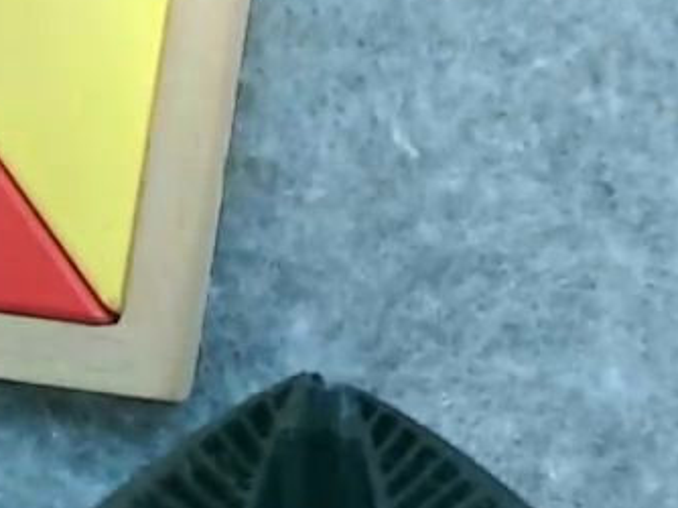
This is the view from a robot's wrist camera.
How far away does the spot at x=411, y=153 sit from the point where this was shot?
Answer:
140 millimetres
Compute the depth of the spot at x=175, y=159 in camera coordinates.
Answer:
136 millimetres
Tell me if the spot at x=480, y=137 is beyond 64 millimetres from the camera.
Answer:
Yes
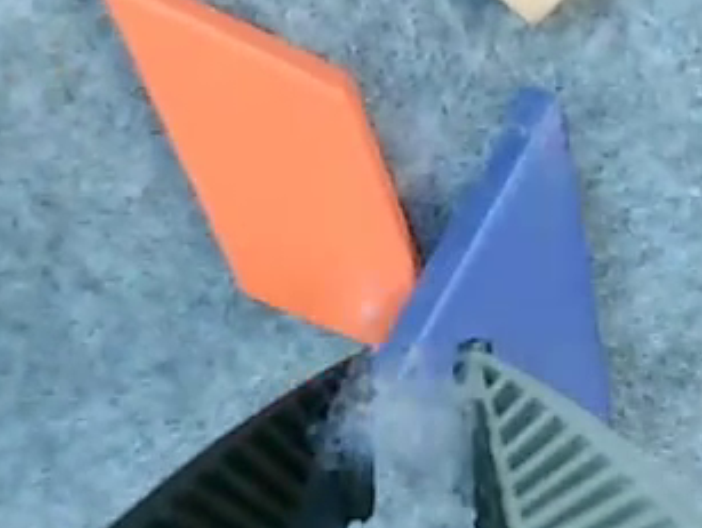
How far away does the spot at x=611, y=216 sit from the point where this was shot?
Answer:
149 millimetres
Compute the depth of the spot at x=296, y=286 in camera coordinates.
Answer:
152 millimetres
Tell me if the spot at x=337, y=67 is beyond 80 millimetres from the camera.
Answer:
Yes
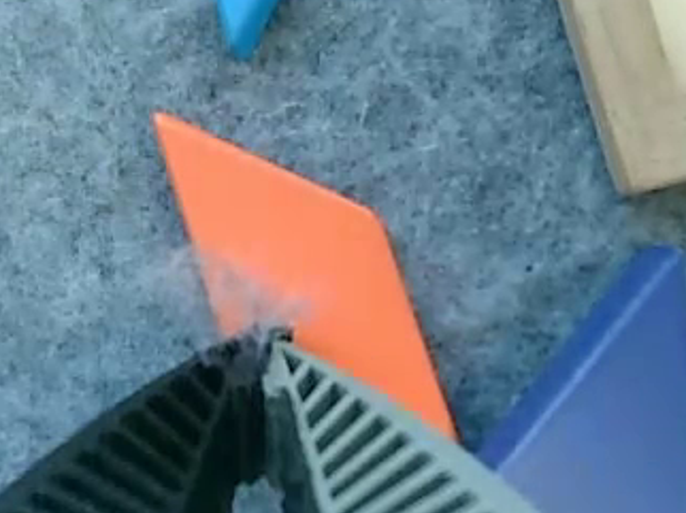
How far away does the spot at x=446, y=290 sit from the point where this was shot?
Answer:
135 millimetres
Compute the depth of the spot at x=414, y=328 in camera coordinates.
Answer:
126 millimetres
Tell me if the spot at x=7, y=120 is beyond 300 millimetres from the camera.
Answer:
No
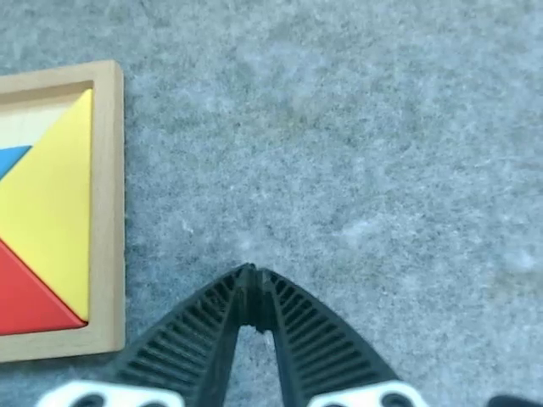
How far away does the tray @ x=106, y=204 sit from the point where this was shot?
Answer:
150 millimetres
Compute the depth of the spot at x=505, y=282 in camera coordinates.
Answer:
137 millimetres
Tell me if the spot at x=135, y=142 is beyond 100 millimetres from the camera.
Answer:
Yes
